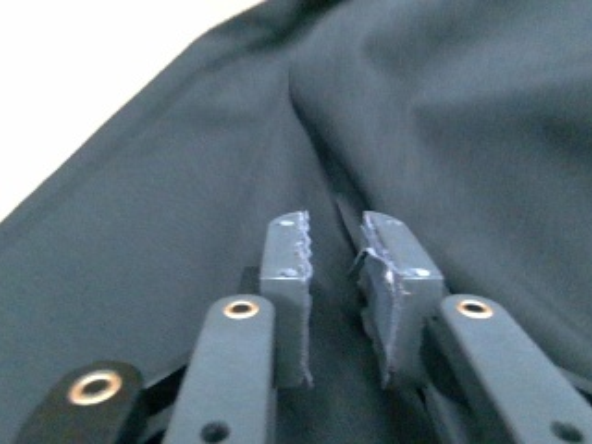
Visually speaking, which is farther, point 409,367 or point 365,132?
point 365,132

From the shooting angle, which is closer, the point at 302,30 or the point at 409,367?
the point at 409,367

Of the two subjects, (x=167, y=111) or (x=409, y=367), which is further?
(x=167, y=111)

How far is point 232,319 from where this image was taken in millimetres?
69

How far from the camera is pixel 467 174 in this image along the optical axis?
0.523ft

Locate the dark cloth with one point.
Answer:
(317, 119)

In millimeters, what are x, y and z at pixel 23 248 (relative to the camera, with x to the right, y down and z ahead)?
(-107, 11, 158)

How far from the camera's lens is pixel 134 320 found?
13.7cm

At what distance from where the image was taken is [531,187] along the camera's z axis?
14.5 cm

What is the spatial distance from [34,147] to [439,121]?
176 millimetres

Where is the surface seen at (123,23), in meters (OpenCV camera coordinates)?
(-0.092, -0.106, 0.213)

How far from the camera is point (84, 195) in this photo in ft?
0.560

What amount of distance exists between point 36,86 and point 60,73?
0.043 feet

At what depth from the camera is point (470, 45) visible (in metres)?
0.175

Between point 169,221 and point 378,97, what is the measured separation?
0.335ft

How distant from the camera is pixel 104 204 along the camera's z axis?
0.554ft

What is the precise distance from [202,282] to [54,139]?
0.320ft

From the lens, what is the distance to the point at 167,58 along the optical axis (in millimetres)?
193
